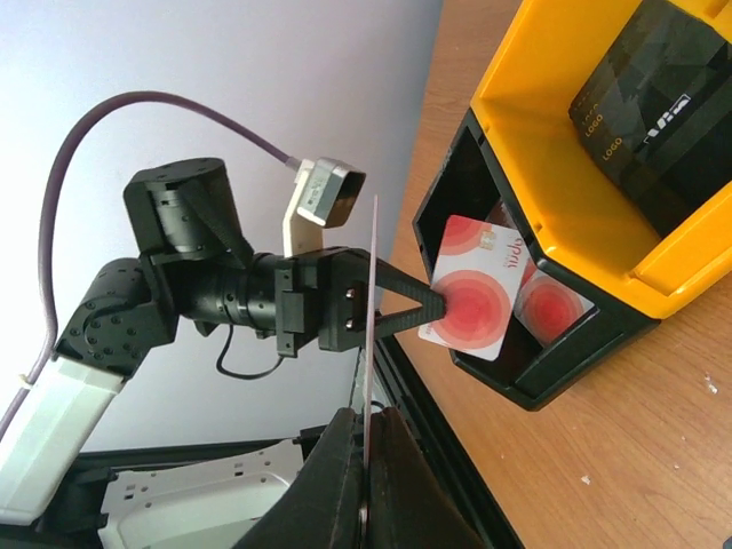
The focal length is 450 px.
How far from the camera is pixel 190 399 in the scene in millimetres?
745

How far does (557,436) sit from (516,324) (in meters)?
0.087

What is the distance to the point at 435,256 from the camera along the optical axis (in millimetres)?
370

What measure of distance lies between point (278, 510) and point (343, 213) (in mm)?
270

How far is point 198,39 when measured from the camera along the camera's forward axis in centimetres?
55.9

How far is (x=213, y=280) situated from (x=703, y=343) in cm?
30.7

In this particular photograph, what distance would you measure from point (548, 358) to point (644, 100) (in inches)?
6.41

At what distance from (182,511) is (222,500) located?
0.038m

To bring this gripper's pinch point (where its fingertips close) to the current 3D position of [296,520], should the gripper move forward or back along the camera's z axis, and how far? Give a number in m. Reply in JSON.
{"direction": "back", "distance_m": 0.041}

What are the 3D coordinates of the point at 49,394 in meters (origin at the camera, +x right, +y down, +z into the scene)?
(-0.235, 0.090, 0.329)

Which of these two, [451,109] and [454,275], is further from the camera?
[451,109]

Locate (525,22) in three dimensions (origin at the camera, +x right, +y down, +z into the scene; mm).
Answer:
(96, -150, 267)

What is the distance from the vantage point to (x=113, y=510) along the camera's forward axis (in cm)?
41.2

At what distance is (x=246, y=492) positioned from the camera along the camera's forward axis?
1.428 feet

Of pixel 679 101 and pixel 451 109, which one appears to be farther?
pixel 451 109

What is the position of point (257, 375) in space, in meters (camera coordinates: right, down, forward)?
(-0.183, 0.176, 0.762)

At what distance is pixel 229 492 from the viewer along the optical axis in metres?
0.431

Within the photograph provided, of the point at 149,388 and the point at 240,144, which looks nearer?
the point at 240,144

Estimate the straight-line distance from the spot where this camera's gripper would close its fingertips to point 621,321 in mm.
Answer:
192

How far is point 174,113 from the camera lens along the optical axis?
58.0cm

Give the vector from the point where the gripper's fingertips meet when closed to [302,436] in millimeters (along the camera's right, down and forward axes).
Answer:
(-70, 147, 393)

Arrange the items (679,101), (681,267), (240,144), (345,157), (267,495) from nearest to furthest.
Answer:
(681,267), (679,101), (267,495), (240,144), (345,157)

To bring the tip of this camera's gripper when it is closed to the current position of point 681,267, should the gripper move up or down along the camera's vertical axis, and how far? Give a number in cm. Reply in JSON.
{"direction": "up", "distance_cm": 3.5}

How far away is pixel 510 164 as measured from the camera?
26.7 cm

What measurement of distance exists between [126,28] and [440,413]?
0.592m

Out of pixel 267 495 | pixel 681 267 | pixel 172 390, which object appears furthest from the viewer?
pixel 172 390

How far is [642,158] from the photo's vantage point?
0.256m
